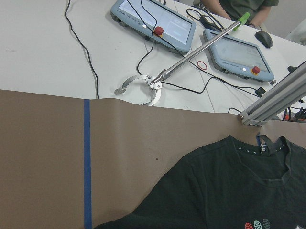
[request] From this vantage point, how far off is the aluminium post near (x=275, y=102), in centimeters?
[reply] About 47.1cm.
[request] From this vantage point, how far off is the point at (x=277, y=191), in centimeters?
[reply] About 46.3cm.
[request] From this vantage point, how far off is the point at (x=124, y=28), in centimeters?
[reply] About 74.7cm.
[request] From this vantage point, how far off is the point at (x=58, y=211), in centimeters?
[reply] About 29.1cm.
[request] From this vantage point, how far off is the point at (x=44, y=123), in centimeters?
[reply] About 34.8cm.
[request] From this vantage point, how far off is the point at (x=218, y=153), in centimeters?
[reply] About 45.3cm.
